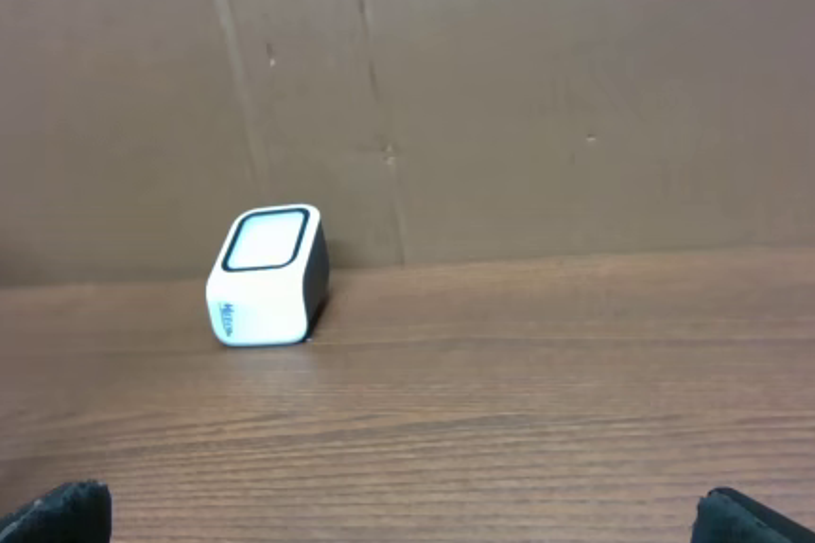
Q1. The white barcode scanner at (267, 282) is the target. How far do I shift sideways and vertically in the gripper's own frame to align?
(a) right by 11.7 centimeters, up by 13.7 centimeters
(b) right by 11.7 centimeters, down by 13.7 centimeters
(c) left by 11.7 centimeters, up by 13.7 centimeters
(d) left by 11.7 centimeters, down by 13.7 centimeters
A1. d

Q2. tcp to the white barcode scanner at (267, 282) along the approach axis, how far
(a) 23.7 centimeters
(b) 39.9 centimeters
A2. b

